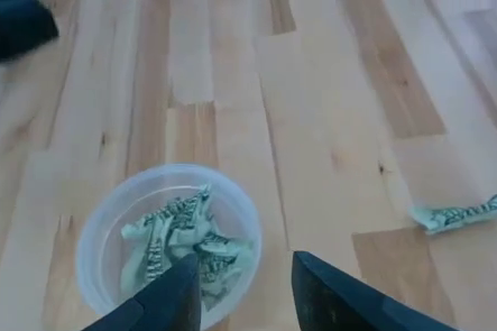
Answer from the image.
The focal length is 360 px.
Project the fingertip-to-translucent whitish cup vector onto the approach axis: how long is it in mm? Answer in JSON. -> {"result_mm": 128}
The translucent whitish cup is to the right of the end effector, true? Answer in JSON. -> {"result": false}
